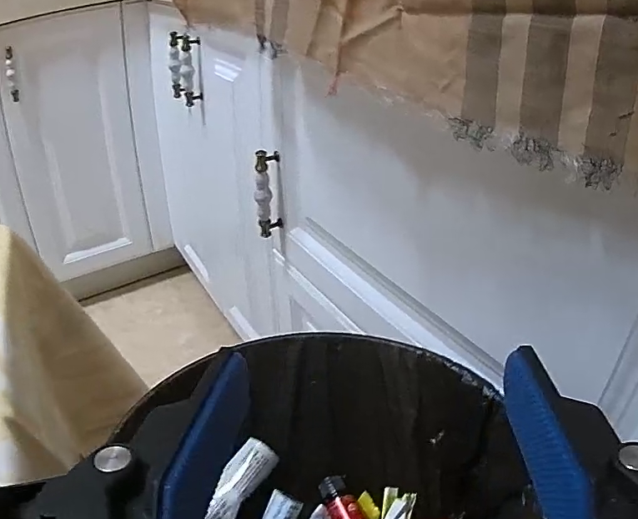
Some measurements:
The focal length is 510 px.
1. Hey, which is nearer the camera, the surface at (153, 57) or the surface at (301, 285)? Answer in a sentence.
Between the surface at (301, 285) and the surface at (153, 57), the nearer to the camera turns out to be the surface at (301, 285).
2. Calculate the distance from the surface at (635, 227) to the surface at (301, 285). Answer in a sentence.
As the crow flies, the surface at (635, 227) to the surface at (301, 285) is 470mm.
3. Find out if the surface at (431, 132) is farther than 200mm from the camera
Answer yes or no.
yes
